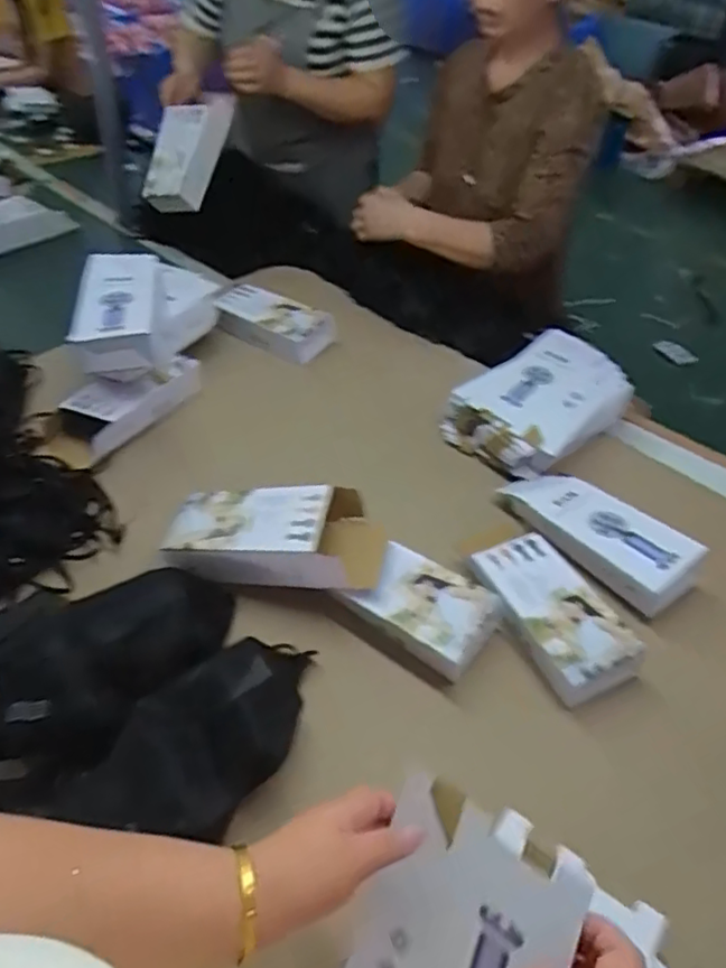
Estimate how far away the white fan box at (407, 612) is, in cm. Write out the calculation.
Edges: (335, 592), (458, 680)
Actual size ≈ 17.0 cm
Size in pixels = √((458 − 335)² + (680 − 592)²) = 151 px
Focal length ≈ 680 px
Depth = focal length × actual size / size in pixels = 680 × 17.0 / 151 = 76.6 cm
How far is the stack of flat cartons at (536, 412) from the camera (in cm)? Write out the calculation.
Edges: (462, 453), (607, 356)
Actual size ≈ 26.3 cm
Size in pixels = √((607 − 462)² + (453 − 356)²) = 174 px
Depth = focal length × actual size / size in pixels = 680 × 26.3 / 174 = 102.8 cm
